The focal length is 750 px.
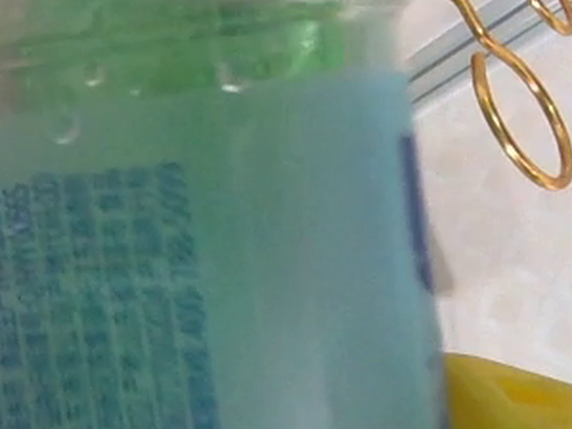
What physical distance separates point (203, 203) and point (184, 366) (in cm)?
1.4

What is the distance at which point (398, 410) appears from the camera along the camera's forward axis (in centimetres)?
6.8

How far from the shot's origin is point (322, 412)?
65mm

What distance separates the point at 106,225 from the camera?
0.060 meters

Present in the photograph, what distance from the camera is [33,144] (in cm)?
5.9

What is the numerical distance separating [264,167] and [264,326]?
1.3cm

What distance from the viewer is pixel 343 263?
0.211ft

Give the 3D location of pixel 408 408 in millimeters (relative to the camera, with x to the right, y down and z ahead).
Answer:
(10, 17, 69)

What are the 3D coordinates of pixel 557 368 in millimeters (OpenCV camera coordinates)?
(204, 116, 623)

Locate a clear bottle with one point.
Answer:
(104, 274)

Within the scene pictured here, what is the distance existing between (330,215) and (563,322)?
600mm

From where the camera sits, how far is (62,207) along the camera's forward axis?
6.0cm

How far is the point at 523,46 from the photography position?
652 millimetres

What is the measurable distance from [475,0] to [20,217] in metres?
0.620

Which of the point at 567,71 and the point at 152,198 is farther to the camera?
the point at 567,71

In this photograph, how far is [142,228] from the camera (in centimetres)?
6.1

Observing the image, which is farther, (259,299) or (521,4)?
(521,4)
